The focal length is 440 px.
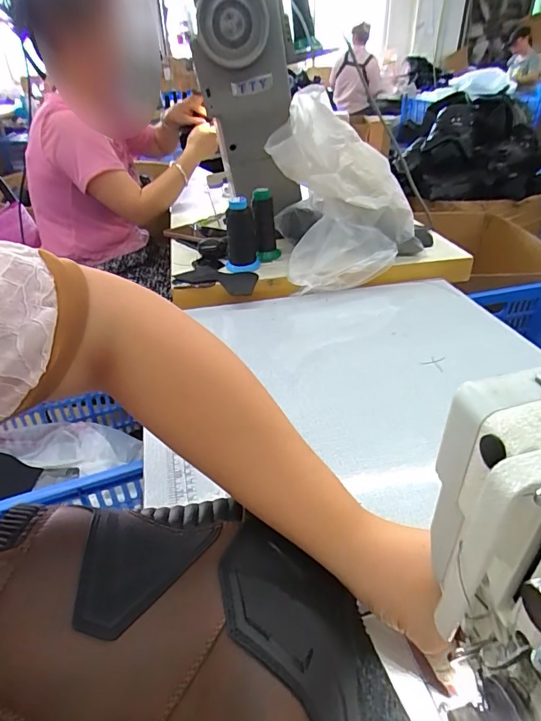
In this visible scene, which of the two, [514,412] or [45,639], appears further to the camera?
[45,639]

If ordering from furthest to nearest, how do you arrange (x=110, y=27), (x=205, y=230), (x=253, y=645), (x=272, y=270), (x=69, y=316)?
(x=110, y=27) > (x=205, y=230) > (x=272, y=270) > (x=69, y=316) > (x=253, y=645)

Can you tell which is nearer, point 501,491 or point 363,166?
point 501,491

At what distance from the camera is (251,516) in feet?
0.97

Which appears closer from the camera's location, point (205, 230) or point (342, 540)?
point (342, 540)

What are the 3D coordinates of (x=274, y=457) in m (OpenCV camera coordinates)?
(0.002, 0.060, 0.270)

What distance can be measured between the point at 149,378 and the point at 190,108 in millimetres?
1111

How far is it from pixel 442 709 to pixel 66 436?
861 mm

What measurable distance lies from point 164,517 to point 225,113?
68.4cm

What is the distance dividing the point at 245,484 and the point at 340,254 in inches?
22.48

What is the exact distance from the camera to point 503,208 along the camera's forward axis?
1724mm

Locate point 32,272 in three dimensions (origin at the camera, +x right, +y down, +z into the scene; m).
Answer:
(-0.125, -0.046, 0.229)

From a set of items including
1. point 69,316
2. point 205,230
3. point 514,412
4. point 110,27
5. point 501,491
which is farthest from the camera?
point 110,27

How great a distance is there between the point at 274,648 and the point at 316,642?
1.25 inches

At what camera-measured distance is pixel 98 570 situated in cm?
25.5

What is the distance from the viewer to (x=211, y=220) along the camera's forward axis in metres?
1.00

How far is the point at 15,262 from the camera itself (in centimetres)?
22.5

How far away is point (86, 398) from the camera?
3.199 ft

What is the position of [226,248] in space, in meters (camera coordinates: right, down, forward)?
(-0.079, -0.204, 0.795)

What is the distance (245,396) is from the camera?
0.27 m

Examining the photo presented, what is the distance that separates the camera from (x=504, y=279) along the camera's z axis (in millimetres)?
1187

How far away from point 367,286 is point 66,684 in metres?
0.69

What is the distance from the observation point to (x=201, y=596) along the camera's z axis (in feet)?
0.81
